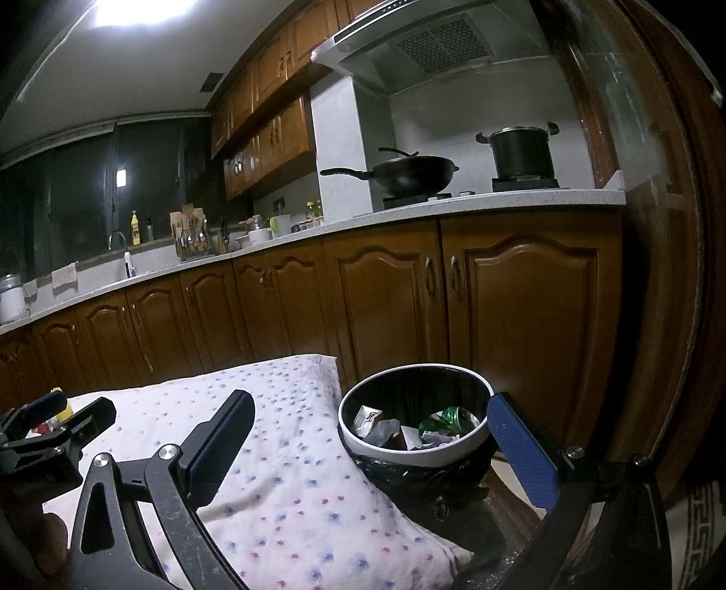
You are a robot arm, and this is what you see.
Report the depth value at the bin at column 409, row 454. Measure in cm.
about 25.3 cm
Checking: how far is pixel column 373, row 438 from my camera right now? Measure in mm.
about 316 mm
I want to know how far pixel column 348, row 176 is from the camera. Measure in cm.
about 120.4 cm
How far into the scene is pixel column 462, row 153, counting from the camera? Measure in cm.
about 106.0 cm
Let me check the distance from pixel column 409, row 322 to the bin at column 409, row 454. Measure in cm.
about 58.7 cm
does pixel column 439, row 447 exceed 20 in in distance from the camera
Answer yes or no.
no
